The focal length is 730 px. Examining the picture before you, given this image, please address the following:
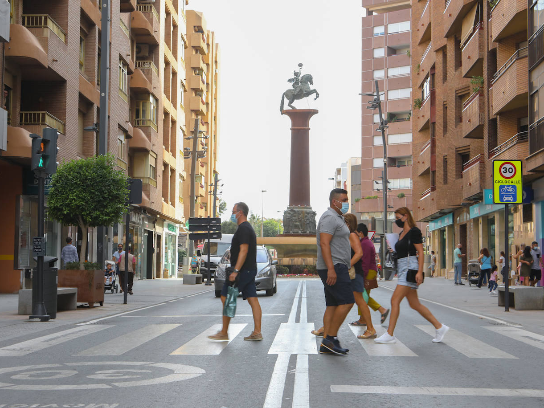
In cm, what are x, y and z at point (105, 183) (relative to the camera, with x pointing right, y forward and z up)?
(-409, 1806, 51)

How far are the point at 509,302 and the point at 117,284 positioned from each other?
13719mm

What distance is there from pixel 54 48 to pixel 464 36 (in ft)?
72.3

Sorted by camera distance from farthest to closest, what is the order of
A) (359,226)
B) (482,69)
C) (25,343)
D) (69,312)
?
1. (482,69)
2. (69,312)
3. (359,226)
4. (25,343)

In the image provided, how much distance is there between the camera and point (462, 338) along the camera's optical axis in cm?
1005

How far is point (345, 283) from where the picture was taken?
27.2ft

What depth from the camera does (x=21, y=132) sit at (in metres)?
22.0

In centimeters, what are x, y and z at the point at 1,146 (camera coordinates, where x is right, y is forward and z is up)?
(-721, 1954, 153)

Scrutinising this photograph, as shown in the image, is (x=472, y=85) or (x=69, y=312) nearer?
(x=69, y=312)

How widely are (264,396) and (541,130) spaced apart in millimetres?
21577

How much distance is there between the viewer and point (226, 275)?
9.58 meters

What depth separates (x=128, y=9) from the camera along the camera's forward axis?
3576cm

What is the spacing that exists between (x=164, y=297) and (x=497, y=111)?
658 inches

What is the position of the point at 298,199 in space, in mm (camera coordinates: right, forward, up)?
(1977, 54177, 312)

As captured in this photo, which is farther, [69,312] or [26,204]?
[26,204]

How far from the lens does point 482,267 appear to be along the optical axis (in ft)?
84.8

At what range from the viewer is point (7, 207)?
2402cm

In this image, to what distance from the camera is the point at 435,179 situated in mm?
43694

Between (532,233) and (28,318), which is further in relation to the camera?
(532,233)

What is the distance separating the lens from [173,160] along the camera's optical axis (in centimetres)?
5129

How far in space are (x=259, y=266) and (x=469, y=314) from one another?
7.76 metres

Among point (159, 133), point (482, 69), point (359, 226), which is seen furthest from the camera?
point (159, 133)

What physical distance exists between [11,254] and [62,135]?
183 inches
